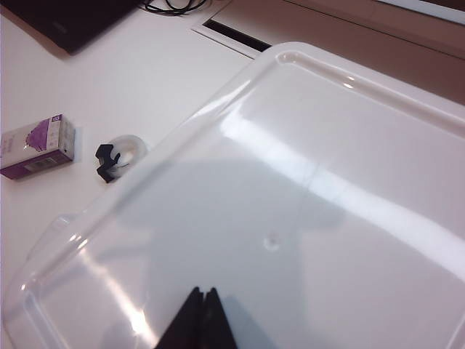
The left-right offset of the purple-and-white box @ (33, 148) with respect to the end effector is 21.9 centimeters left.
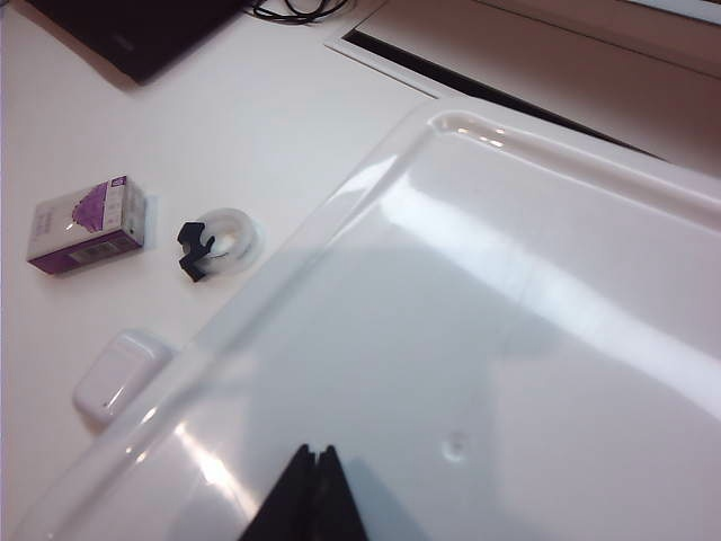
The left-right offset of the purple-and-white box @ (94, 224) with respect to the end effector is 19.1 centimeters left.
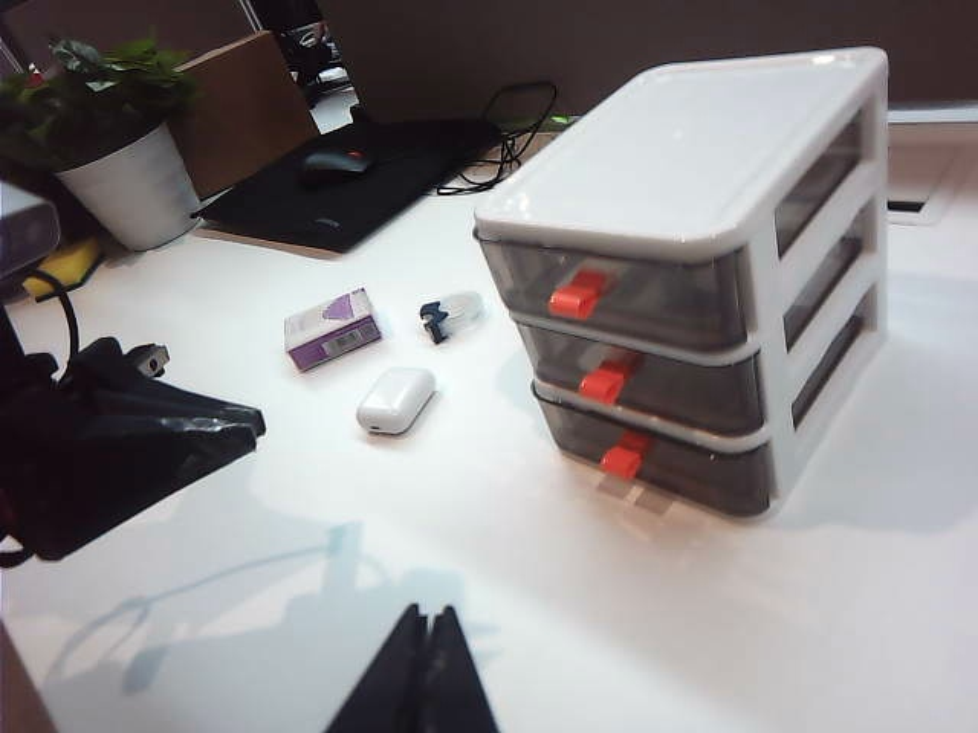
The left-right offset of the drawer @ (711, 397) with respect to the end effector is 9.5 centimeters right.
